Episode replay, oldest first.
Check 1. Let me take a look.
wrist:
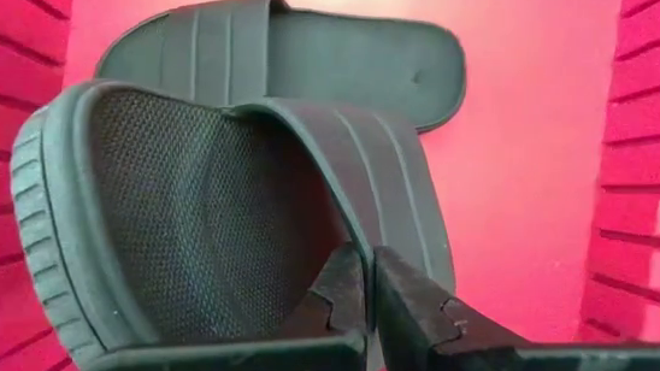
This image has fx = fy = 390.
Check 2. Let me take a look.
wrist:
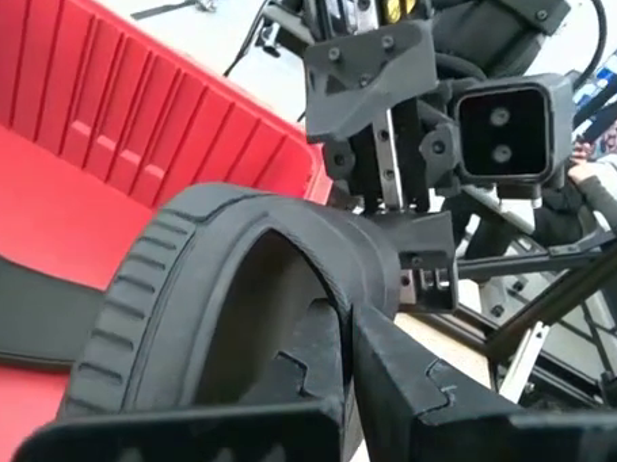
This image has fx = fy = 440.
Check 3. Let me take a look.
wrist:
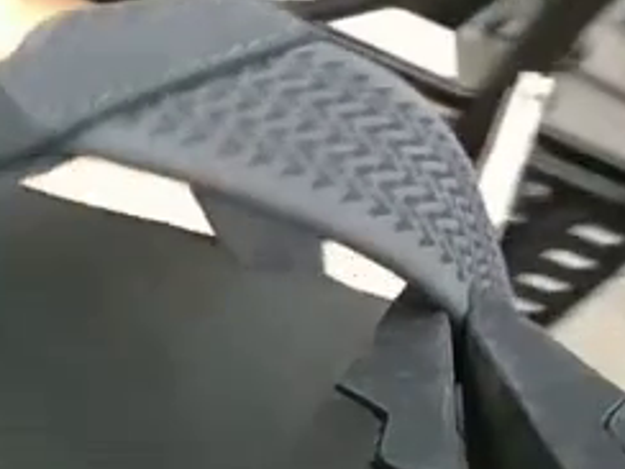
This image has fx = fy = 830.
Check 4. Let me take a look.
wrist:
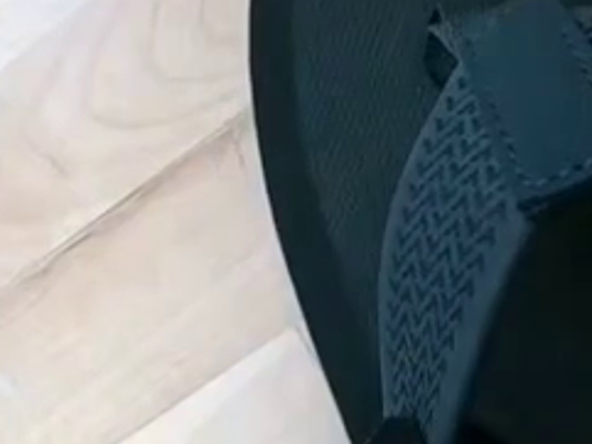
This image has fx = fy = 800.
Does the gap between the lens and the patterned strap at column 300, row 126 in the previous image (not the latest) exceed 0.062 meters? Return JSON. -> {"result": true}
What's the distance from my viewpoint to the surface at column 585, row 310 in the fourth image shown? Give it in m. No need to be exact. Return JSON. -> {"result_m": 0.12}
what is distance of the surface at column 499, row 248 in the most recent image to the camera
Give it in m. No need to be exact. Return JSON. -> {"result_m": 0.09}
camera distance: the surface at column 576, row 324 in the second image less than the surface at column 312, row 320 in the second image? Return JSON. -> {"result": false}
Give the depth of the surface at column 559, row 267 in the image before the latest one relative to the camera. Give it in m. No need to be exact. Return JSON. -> {"result_m": 0.84}
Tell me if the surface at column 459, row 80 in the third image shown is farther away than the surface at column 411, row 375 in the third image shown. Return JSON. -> {"result": true}
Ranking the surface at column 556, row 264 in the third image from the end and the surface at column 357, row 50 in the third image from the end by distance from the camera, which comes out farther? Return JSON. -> {"result": "surface at column 556, row 264 in the third image from the end"}
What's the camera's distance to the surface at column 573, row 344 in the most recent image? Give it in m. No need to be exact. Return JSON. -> {"result_m": 0.12}
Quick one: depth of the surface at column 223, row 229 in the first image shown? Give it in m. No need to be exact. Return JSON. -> {"result_m": 0.12}
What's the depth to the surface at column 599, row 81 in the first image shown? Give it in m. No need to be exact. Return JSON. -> {"result_m": 0.28}
